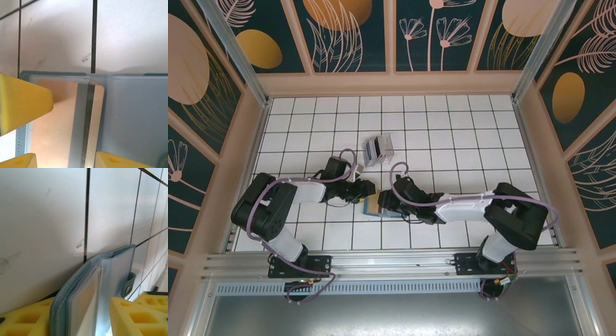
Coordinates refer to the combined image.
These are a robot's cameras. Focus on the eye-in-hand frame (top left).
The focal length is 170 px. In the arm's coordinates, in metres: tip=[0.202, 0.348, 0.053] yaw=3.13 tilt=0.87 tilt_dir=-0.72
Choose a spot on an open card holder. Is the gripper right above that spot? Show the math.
Open card holder: at (147, 114)
Where the gripper would land: (101, 148)
Gap right in the image ≈ 0.031 m
Gap up in the image ≈ 0.023 m
Image right, in the arm's axes = (cos(yaw), sin(yaw)) = (cos(3.13), sin(3.13)) = (-1.000, 0.012)
Image up, in the arm's axes = (-sin(yaw), cos(yaw)) = (-0.012, -1.000)
Move = gap right · image right + gap up · image up = 0.031 · (-1.000, 0.012) + 0.023 · (-0.012, -1.000) = (-0.031, -0.023) m
Target = tip + move = (0.202, 0.348) + (-0.031, -0.023) = (0.171, 0.325) m
Distance to move = √((-0.031)² + (-0.023)²) = 0.039 m
Lined up (within 0.02 m)? 0.039 ≥ 0.02, so no
